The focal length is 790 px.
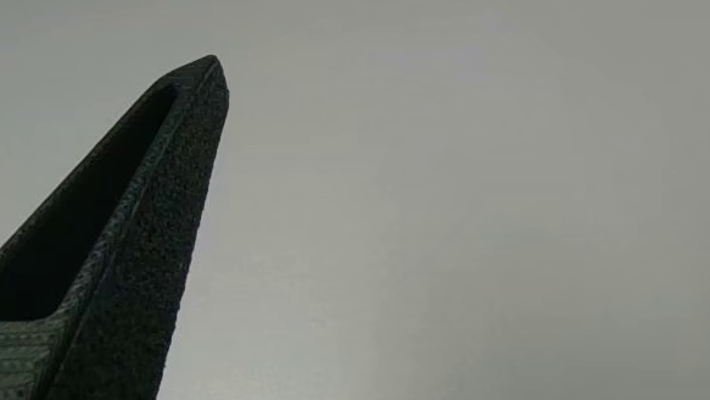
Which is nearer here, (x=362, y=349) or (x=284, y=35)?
(x=362, y=349)

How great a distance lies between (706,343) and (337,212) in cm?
13.3

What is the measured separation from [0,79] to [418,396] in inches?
10.19

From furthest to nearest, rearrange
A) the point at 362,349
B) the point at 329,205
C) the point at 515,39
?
the point at 515,39
the point at 329,205
the point at 362,349

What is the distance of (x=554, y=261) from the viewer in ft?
0.854

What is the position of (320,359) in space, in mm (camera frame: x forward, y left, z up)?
(252, 9, -48)

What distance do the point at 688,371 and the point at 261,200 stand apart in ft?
0.527

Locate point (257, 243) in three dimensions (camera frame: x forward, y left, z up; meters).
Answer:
(0.289, 0.033, -0.014)

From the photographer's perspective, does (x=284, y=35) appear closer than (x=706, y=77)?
No

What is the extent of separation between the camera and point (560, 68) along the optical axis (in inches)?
12.84

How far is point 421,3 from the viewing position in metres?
0.375

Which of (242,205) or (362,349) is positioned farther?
(242,205)

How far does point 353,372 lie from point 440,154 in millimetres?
95

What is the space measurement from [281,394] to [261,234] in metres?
0.064

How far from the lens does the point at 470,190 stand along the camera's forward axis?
0.288 metres

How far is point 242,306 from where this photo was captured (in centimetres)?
27.2

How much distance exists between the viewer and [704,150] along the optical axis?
28.1 centimetres

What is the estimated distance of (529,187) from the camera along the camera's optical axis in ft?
0.932

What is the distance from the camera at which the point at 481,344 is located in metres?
0.244

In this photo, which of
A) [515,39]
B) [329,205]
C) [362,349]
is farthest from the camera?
[515,39]

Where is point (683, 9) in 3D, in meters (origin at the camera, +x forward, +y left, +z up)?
(0.341, -0.153, 0.088)

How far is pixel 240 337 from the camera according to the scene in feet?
0.866
